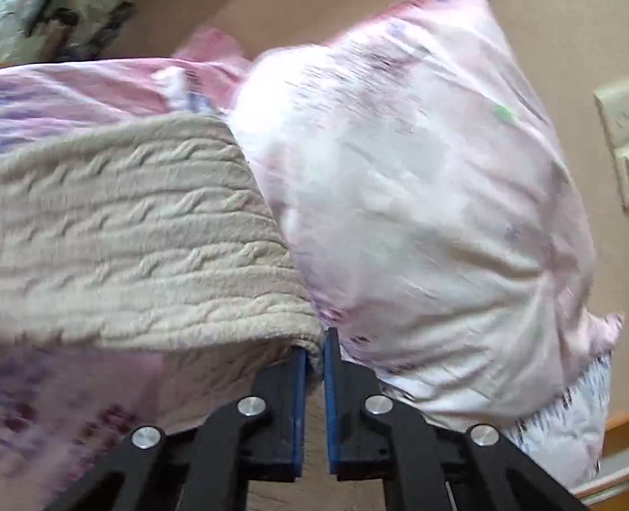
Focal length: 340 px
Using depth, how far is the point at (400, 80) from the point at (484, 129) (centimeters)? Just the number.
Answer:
8.7
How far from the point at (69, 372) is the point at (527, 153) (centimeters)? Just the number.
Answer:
37.9
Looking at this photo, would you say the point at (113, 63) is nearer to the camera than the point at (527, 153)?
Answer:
yes
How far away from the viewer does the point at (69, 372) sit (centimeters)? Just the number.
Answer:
13.5
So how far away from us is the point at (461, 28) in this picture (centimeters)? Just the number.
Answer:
26.3
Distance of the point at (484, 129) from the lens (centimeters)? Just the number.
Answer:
26.5
